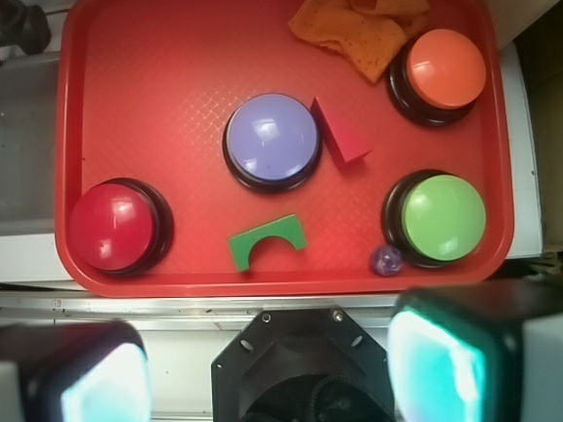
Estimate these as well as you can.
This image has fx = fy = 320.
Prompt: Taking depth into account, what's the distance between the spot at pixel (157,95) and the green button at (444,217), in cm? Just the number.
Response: 27.2

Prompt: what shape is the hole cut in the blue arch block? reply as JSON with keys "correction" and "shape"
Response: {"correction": "the arch block is green, not blue", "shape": "half circle"}

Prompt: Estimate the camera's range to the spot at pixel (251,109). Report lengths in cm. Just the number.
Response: 25.9

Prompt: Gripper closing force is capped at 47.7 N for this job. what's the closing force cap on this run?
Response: The closing force is capped at 47.7 N.

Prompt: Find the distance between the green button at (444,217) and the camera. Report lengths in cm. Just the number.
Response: 26.2

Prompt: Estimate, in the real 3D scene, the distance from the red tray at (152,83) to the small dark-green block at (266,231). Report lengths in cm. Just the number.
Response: 17.5

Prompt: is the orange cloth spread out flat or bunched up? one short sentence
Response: The orange cloth is bunched up.

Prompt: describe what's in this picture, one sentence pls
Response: A gripper looks down on a tray holding several coloured dome buttons, a couple of toy blocks, a small purple ball and an orange cloth.

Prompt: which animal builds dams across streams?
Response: The beaver

